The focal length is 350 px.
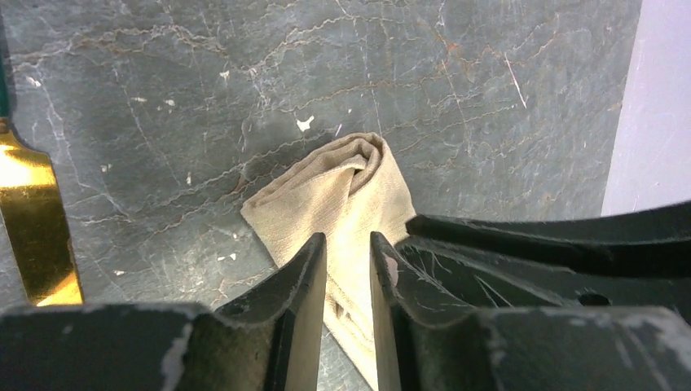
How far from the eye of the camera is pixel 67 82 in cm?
11.9

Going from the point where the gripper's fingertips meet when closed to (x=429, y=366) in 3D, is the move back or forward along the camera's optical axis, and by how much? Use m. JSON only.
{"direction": "back", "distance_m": 0.097}

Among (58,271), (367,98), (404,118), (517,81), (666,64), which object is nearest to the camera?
(58,271)

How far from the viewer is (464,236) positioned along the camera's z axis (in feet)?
0.534

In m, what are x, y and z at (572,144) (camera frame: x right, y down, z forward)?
(0.282, -0.066, 0.446)

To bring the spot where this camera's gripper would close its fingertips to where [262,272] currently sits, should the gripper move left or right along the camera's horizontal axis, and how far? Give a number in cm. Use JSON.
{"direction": "left", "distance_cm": 4.4}

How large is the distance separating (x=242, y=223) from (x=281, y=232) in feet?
0.063

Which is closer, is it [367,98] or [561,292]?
[561,292]

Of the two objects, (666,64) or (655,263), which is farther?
(666,64)

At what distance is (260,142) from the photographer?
16.9 cm

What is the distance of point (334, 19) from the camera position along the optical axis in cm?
18.3

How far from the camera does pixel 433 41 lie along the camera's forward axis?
0.236 metres

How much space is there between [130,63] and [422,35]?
0.561ft

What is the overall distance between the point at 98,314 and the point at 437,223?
0.150 metres

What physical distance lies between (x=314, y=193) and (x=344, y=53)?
0.260ft

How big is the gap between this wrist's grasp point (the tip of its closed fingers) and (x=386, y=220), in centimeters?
6.1

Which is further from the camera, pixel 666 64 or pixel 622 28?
pixel 666 64

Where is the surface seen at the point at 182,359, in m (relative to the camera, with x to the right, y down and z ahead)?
(-0.017, 0.016, 0.034)

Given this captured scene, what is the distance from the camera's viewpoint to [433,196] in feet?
0.884

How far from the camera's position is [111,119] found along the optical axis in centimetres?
12.9

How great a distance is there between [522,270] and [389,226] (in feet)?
0.268

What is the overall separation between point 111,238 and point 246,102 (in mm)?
79

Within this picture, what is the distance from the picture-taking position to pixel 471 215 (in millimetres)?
313

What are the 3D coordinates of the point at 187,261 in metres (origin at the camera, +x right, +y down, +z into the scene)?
(-0.074, 0.029, 0.157)

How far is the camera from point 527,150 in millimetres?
363

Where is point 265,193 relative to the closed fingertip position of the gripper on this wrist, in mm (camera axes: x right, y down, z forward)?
(-41, -20, 25)

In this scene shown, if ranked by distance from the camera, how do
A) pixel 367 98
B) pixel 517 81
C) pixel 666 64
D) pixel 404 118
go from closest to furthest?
pixel 367 98 < pixel 404 118 < pixel 517 81 < pixel 666 64
